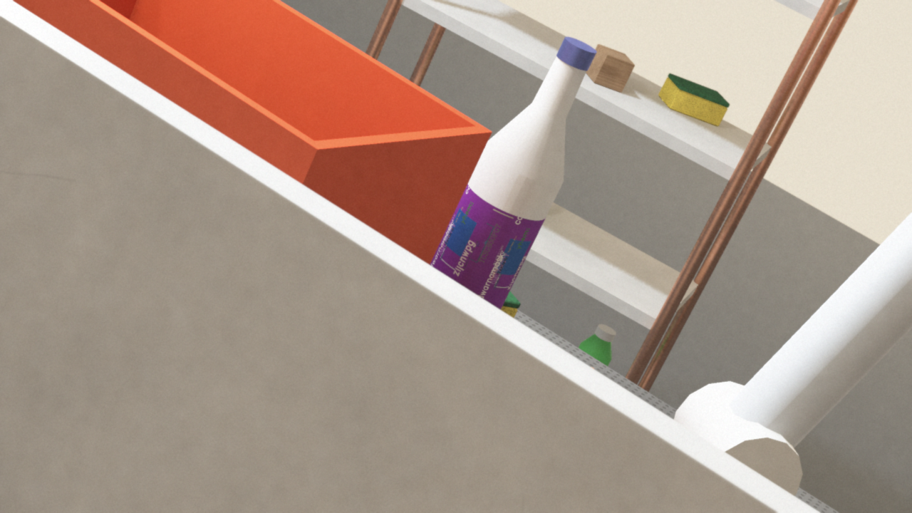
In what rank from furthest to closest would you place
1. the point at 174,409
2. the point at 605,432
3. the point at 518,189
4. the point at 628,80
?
the point at 628,80
the point at 518,189
the point at 174,409
the point at 605,432

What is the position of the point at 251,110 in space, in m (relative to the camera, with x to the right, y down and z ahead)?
(-0.144, -0.102, 1.205)

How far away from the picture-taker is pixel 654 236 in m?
4.565

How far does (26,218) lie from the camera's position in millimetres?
674

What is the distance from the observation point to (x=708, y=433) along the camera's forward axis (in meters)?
1.277

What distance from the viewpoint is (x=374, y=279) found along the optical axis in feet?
1.998

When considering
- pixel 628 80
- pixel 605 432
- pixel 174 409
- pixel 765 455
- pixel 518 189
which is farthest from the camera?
pixel 628 80

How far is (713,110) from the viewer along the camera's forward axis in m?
2.487

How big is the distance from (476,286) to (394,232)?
0.522 feet

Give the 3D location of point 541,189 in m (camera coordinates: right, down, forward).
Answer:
(0.073, -0.058, 1.467)

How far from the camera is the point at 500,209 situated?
147.0cm

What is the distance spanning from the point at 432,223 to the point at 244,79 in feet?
0.764

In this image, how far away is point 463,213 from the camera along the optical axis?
1.489 meters

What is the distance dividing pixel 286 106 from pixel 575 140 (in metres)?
3.657

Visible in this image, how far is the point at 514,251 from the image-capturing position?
58.65 inches

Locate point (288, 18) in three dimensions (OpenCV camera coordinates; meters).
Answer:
(-0.144, -0.205, 1.479)

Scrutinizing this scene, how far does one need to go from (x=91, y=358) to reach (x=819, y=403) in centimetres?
72.5

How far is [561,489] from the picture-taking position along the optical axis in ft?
1.929

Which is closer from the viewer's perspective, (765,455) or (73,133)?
(73,133)

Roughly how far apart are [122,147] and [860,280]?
740mm

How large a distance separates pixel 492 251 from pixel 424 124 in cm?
13.4

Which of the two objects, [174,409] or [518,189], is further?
[518,189]

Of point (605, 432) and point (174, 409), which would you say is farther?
point (174, 409)
